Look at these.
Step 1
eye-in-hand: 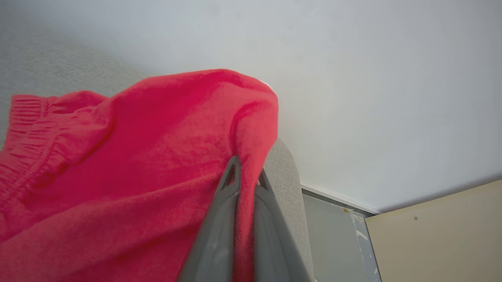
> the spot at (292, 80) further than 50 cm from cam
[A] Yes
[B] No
B
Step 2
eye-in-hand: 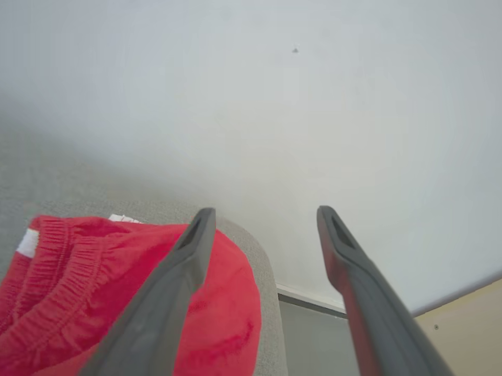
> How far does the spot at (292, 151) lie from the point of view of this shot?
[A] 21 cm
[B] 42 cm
B
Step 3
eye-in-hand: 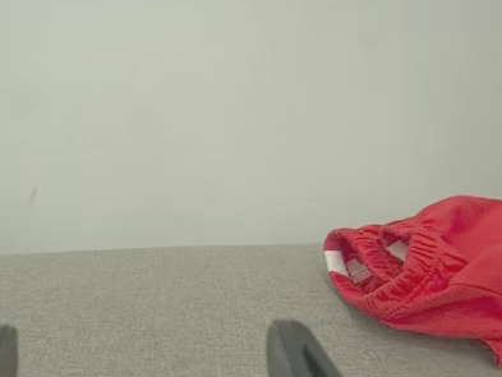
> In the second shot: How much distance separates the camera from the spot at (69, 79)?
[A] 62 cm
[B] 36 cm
B
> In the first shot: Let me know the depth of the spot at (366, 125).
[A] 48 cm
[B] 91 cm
A
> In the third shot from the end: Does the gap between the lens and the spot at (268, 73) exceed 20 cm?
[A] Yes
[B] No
A
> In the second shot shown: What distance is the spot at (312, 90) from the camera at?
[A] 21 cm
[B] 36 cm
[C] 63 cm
B
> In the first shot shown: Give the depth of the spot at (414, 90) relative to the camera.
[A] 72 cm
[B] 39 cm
B
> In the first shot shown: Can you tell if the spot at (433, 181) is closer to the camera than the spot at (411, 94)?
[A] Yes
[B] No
B
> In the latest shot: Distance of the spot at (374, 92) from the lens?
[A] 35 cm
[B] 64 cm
B
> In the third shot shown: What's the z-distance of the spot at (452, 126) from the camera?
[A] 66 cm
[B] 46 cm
A
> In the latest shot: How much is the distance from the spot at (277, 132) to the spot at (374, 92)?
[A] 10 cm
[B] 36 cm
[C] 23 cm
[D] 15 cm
A
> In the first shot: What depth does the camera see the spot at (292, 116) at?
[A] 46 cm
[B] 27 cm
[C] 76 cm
A
